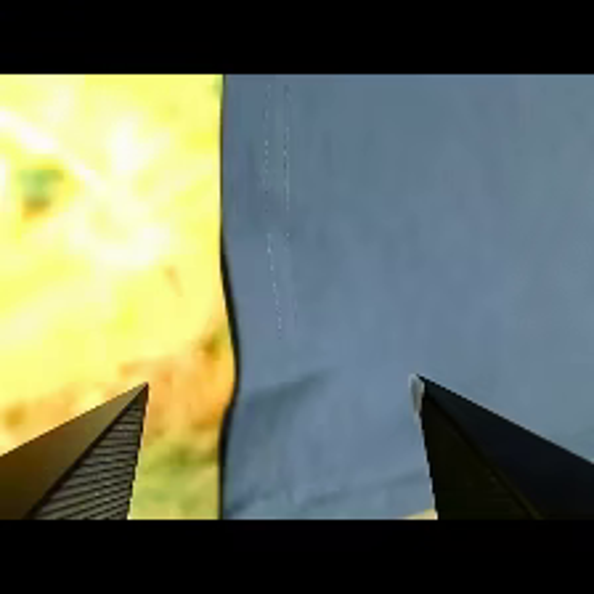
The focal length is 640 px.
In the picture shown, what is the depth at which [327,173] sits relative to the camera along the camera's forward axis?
21.5 cm

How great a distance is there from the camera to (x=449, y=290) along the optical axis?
25.5 cm

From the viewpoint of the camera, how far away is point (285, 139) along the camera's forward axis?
20.5cm

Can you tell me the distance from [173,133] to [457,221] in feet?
0.383

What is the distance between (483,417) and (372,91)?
0.147 metres

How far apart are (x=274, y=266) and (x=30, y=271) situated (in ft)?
0.256

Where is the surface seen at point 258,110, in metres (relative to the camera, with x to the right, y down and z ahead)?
(-0.006, -0.061, 0.198)

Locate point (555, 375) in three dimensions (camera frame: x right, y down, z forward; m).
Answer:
(0.131, 0.032, 0.300)

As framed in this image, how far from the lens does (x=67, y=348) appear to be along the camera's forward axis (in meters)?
0.195

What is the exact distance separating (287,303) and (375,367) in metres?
0.050

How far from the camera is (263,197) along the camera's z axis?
8.18 inches

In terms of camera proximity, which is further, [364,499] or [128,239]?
[364,499]

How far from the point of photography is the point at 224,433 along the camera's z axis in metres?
0.228

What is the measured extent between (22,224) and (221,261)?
62 millimetres

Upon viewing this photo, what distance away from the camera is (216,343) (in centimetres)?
21.6

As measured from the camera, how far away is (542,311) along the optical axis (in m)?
0.282

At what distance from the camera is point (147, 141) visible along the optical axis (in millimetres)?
187

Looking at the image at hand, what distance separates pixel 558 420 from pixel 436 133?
0.164 meters

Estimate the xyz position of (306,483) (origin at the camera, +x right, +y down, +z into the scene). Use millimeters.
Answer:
(12, 70, 253)

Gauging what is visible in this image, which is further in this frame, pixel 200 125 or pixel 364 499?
pixel 364 499
